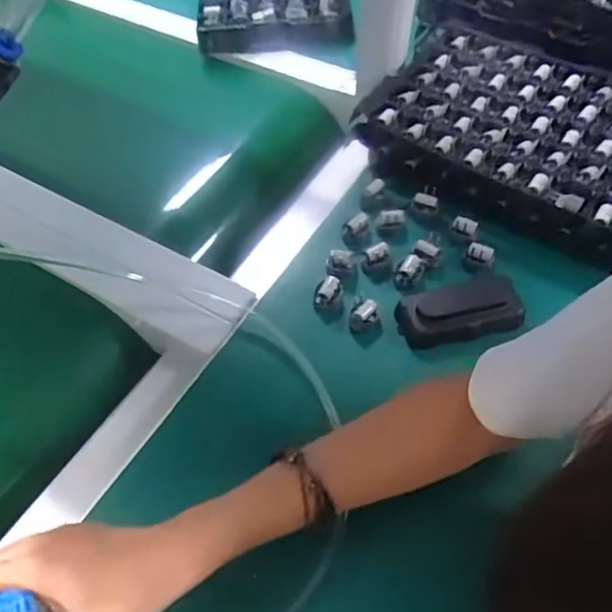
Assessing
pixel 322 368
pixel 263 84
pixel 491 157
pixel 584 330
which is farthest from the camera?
pixel 263 84

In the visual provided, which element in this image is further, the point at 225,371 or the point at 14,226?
the point at 14,226

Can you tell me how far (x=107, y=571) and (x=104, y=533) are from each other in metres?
0.026

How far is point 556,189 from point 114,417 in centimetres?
45.6

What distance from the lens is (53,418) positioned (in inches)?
23.50

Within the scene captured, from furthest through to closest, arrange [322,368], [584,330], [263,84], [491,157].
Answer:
[263,84] > [491,157] > [322,368] > [584,330]

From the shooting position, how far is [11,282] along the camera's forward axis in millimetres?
575

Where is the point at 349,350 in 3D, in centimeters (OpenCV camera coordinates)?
(3.8, 4.0, 55.1)

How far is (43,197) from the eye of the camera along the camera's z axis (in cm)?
66.5

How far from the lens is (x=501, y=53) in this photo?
0.714 m

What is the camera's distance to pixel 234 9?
2.724ft

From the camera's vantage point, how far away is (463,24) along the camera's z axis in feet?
2.427

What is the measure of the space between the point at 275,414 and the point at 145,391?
0.125 metres

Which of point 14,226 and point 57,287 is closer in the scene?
point 57,287

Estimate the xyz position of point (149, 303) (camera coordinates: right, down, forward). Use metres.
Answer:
(-0.147, -0.002, 0.575)

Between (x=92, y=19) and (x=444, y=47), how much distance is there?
467 mm

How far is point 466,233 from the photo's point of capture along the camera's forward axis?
612mm

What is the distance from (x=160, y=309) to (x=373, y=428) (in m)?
0.246

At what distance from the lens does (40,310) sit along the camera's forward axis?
0.586m

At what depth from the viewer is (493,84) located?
688 millimetres

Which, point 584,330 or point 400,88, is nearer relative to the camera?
point 584,330

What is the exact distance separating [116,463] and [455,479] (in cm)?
28.3

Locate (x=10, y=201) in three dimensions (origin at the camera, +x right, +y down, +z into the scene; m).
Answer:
(-0.327, -0.115, 0.673)
